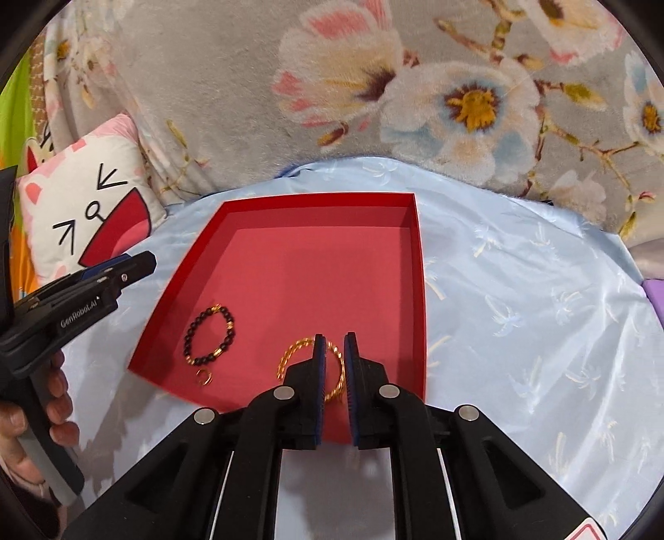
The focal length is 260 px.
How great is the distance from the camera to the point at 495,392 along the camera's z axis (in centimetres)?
16.9

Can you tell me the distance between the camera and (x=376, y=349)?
0.210 m

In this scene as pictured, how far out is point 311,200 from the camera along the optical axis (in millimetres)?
292

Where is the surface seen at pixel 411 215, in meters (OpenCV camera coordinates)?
(0.086, -0.071, 0.272)

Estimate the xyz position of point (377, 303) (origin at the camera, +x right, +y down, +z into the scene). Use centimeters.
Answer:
(4.1, 2.2, 23.9)

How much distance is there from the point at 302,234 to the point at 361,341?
160mm

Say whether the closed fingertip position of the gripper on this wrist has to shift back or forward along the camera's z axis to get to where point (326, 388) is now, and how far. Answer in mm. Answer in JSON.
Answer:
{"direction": "forward", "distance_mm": 65}

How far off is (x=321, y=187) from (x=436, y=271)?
7.73 inches

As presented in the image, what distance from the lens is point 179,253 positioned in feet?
1.135

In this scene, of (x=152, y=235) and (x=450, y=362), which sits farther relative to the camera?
(x=152, y=235)

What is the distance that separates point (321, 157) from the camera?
36.5 centimetres

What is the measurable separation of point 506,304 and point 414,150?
23.3 centimetres

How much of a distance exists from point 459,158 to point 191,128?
1.437 ft

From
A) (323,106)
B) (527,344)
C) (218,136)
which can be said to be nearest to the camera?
(527,344)

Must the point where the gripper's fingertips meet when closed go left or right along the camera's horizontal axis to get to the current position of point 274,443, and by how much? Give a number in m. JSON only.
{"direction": "left", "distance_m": 0.017}

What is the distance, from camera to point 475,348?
20.0 centimetres

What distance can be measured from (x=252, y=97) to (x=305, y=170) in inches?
5.72

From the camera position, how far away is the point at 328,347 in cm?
21.7

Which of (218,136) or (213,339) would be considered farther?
(218,136)

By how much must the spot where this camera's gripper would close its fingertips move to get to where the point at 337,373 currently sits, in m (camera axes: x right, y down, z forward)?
(0.002, 0.040, 0.072)

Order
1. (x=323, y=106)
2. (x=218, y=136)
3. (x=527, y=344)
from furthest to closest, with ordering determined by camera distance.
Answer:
(x=218, y=136)
(x=323, y=106)
(x=527, y=344)

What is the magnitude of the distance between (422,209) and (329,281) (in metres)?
0.149

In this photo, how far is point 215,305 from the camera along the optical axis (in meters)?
0.258

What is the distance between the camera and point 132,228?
0.385 m

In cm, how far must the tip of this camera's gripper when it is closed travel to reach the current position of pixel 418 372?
7.4

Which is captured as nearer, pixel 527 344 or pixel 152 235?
pixel 527 344

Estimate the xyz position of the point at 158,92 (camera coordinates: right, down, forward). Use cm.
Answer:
(-31.0, -33.1, 28.1)
